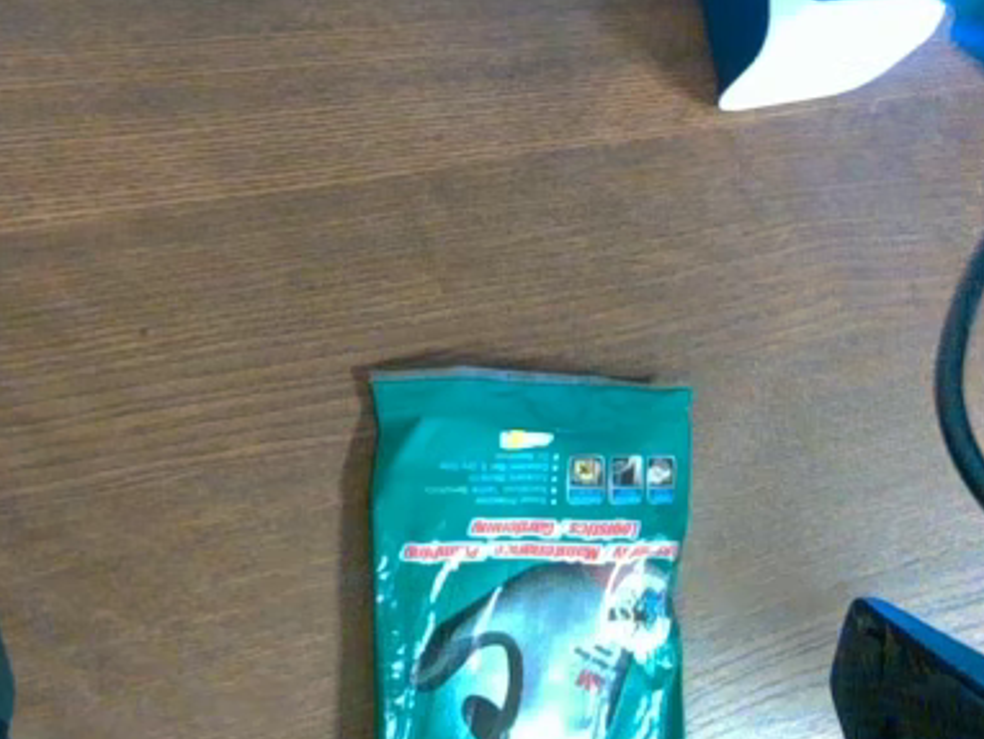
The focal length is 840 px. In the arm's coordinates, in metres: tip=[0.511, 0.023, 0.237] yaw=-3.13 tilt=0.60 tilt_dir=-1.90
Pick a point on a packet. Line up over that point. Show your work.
Packet: pixel (531, 462)
Spot straight below the gripper: (287, 499)
Error right in the picture ≈ 0.096 m
Error up in the picture ≈ 0.015 m
Picture right, in the arm's axes = (cos(yaw), sin(yaw)) = (cos(-3.13), sin(-3.13)) = (-1.000, -0.012)
Picture up, in the arm's axes = (-sin(yaw), cos(yaw)) = (0.012, -1.000)
Move = error right × picture right + error up × picture up = 0.096 × (-1.000, -0.012) + 0.015 × (0.012, -1.000) = (-0.096, -0.016) m
New position = tip + move = (0.511, 0.023) + (-0.096, -0.016) = (0.415, 0.007) m
Distance to move = √((-0.096)² + (-0.016)²) = 0.097 m
Already lined up (within 0.02 m)? 0.097 ≥ 0.02, so no
